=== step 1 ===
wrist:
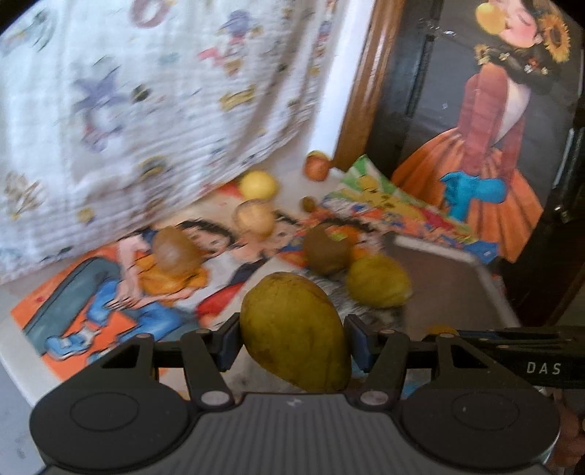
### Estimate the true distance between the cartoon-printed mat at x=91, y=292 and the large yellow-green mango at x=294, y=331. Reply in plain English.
Approximately 18.7 cm.

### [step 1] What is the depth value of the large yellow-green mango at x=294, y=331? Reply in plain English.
Around 11.8 cm.

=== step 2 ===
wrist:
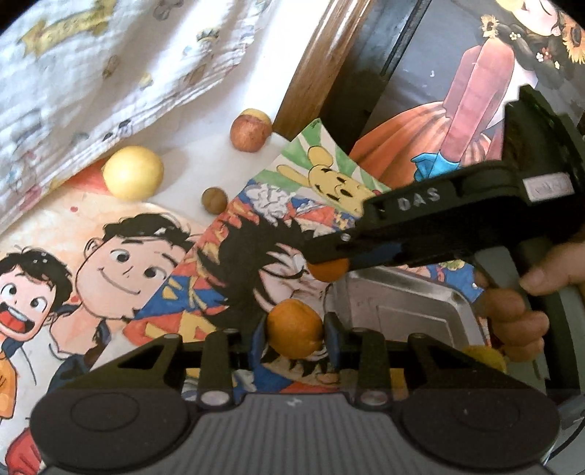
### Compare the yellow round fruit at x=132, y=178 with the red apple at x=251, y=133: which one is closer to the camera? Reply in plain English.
Closer: the yellow round fruit

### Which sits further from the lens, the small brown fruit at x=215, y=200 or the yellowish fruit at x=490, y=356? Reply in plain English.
It would be the small brown fruit.

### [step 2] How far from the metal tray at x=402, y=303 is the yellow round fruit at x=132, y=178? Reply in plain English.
I'd say 29.6 cm.

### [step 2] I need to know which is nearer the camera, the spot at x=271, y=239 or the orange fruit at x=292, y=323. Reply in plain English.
It looks like the orange fruit at x=292, y=323 is nearer.

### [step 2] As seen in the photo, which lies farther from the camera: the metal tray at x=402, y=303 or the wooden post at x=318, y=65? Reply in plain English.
My answer is the wooden post.

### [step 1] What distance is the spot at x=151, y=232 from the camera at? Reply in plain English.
I'd estimate 27.7 cm.

